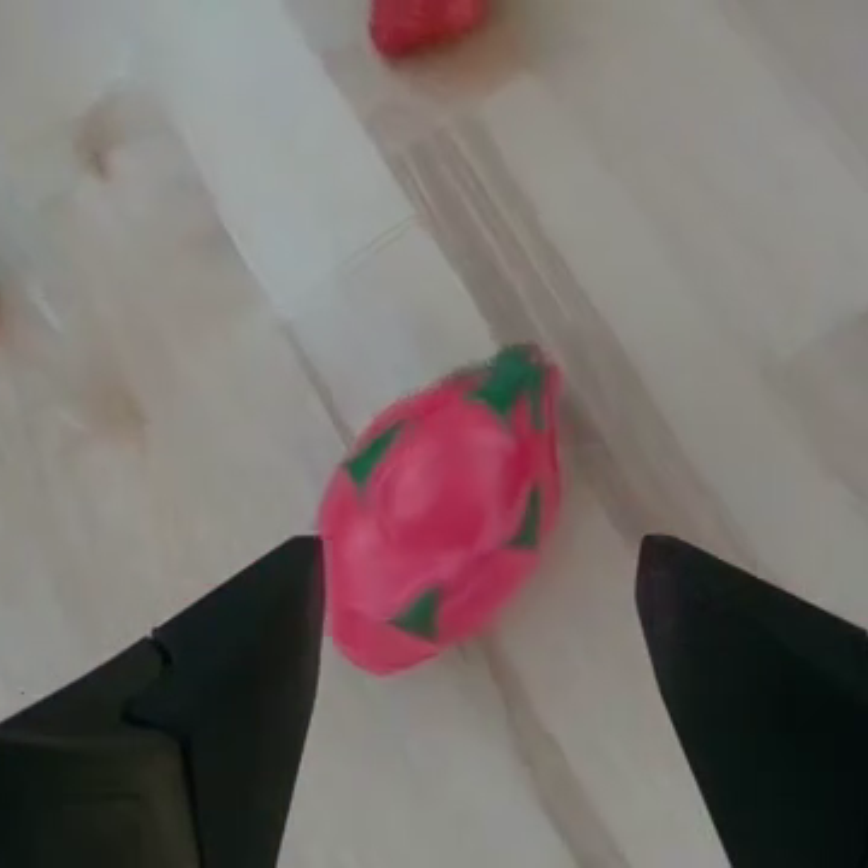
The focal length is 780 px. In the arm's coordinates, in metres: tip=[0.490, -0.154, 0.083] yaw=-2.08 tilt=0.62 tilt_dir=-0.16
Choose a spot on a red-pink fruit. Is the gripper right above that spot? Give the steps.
Red-pink fruit: at (442, 507)
Going straight down, the gripper lands at: (528, 590)
Offset right in the image ~ -0.014 m
Offset up in the image ~ 0.015 m
Image right, in the arm's axes = (cos(yaw), sin(yaw)) = (cos(-2.08), sin(-2.08)) = (-0.487, -0.873)
Image up, in the arm's axes = (-sin(yaw), cos(yaw)) = (0.873, -0.487)
Move = offset right * image right + offset up * image up = -0.014 * (-0.487, -0.873) + 0.015 * (0.873, -0.487) = (0.020, 0.005) m
Target = tip + move = (0.490, -0.154) + (0.020, 0.005) = (0.510, -0.149) m
Distance to move = sqrt(0.020**2 + 0.005**2) = 0.021 m
Lined up (within 0.02 m)? 0.021 >= 0.02, so no
